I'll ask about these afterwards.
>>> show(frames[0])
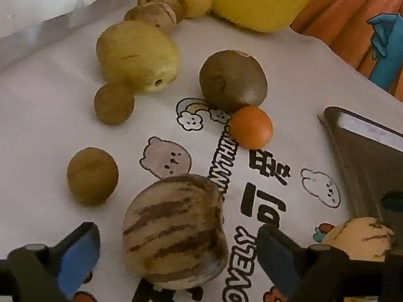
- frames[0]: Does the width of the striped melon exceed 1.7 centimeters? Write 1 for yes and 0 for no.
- 1
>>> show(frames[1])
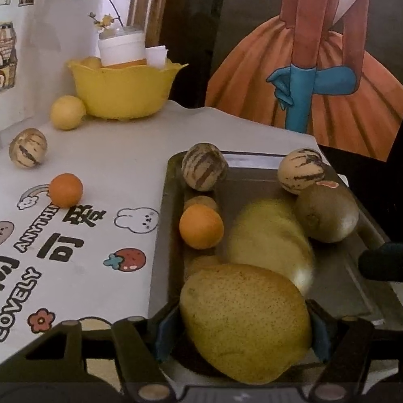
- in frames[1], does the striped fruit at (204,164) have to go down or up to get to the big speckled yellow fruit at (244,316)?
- Down
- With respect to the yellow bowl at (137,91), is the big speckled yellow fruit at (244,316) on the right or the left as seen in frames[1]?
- Right
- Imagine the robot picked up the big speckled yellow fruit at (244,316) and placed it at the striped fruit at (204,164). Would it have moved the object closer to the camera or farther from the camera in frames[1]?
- Farther
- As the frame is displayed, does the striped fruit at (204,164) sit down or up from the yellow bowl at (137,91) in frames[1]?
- Down
